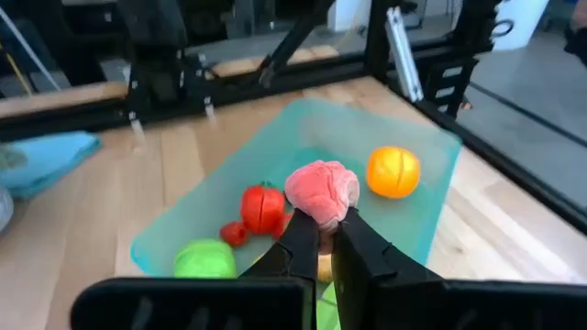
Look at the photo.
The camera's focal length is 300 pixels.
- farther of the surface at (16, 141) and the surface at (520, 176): the surface at (16, 141)
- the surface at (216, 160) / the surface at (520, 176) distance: 35.9 cm
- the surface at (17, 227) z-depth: 30.2 cm
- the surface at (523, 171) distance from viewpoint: 33.9 cm
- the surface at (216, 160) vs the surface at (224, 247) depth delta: 13.8 cm
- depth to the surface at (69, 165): 36.4 cm
